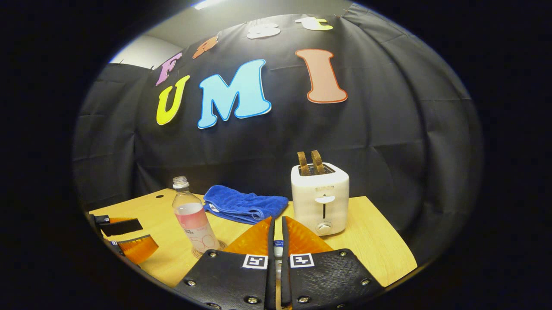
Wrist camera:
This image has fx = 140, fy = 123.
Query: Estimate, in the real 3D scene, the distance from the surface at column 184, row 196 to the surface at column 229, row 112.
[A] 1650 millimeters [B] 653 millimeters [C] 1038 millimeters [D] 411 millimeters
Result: [D] 411 millimeters
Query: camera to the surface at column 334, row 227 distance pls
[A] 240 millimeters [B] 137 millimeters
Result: [A] 240 millimeters
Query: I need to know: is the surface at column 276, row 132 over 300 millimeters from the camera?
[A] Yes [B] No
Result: [A] Yes
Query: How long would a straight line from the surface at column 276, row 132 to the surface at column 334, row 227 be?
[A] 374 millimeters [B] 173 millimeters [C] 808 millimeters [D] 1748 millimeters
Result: [A] 374 millimeters
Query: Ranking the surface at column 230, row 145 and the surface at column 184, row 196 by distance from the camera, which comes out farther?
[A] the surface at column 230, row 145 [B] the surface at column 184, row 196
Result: [A] the surface at column 230, row 145
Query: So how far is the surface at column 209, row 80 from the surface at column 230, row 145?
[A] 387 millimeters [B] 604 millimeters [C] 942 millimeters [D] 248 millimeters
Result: [A] 387 millimeters
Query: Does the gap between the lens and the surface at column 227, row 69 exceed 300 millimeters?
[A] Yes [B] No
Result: [A] Yes
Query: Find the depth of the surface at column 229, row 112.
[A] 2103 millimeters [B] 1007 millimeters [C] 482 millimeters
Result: [C] 482 millimeters
